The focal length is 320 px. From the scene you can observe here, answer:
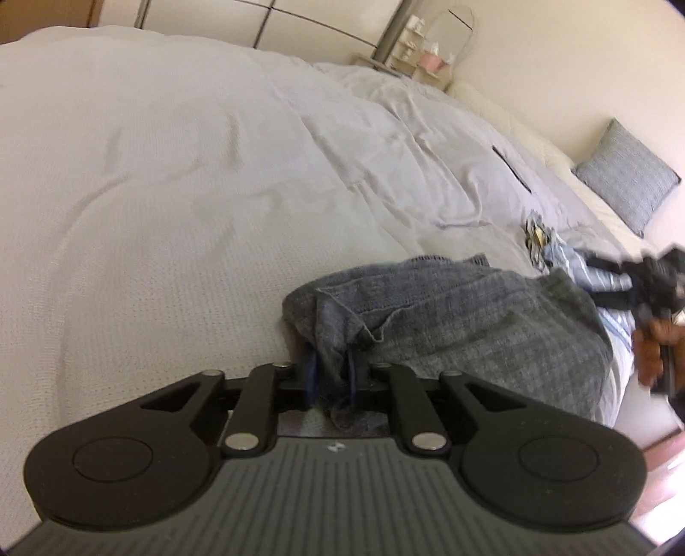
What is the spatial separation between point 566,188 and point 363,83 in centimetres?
89.2

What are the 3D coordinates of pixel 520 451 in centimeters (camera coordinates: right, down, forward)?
(3.9, 3.8, 5.2)

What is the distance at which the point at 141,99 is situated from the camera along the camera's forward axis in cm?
32.5

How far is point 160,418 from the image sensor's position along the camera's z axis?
62mm

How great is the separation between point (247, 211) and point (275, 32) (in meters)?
2.206

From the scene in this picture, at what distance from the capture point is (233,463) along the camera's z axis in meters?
0.054

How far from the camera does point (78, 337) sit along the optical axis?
11.1 centimetres

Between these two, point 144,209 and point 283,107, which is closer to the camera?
point 144,209

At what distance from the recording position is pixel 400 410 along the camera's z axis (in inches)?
2.85

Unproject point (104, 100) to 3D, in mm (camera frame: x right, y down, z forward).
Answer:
(-299, -220, 282)

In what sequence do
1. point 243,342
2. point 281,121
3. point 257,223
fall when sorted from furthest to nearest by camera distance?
point 281,121, point 257,223, point 243,342

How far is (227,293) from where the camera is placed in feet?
0.564

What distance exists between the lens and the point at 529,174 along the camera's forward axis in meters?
0.828

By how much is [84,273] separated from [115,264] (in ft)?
0.068

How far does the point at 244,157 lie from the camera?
334mm

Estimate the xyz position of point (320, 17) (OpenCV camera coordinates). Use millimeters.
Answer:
(-117, -1808, 1731)

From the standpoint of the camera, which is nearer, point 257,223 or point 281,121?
point 257,223

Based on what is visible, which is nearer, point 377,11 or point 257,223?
point 257,223

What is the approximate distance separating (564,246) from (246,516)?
727mm

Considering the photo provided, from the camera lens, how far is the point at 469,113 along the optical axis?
0.945 m

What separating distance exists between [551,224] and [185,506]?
91.8 cm

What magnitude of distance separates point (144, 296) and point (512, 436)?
168 millimetres

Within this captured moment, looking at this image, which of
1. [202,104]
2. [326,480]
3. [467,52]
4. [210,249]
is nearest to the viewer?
[326,480]
